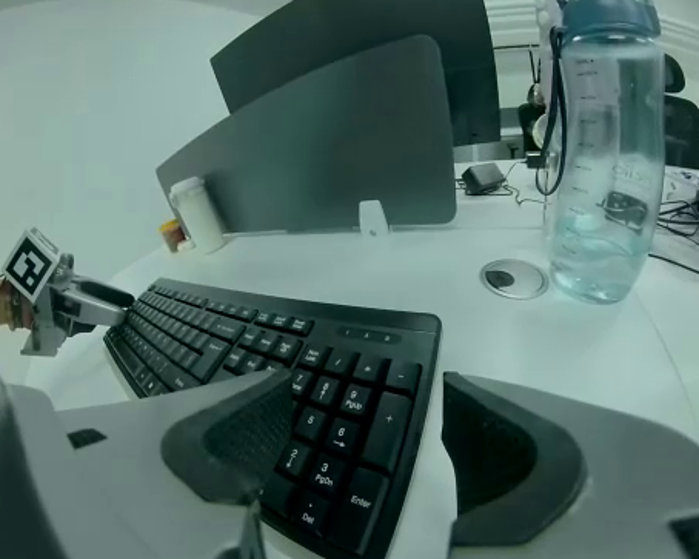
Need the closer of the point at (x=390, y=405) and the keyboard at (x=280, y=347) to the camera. point at (x=390, y=405)
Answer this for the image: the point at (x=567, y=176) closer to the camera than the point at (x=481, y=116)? yes
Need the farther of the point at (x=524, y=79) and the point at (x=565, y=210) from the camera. point at (x=524, y=79)
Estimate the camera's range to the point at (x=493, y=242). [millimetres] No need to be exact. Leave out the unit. 252
